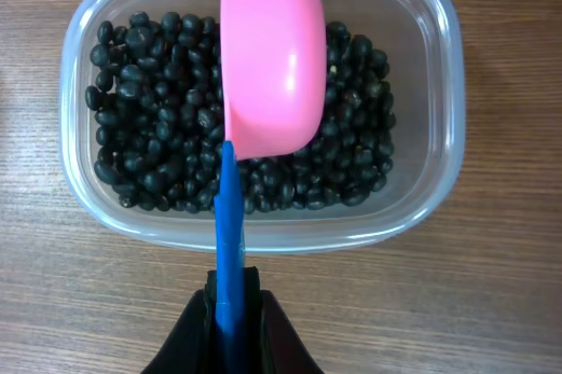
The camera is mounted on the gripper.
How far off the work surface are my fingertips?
roughly 114 millimeters
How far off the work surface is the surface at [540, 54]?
roughly 0 millimeters
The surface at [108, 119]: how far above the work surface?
roughly 68 millimeters
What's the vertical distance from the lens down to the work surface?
roughly 209 millimeters
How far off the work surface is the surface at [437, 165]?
roughly 70 millimeters
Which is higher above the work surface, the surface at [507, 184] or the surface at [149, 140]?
the surface at [149, 140]
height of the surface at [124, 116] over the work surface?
roughly 62 millimeters
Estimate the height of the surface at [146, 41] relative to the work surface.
roughly 65 millimeters
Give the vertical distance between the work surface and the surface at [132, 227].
roughly 73 millimeters
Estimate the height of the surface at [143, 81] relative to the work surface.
roughly 64 millimeters
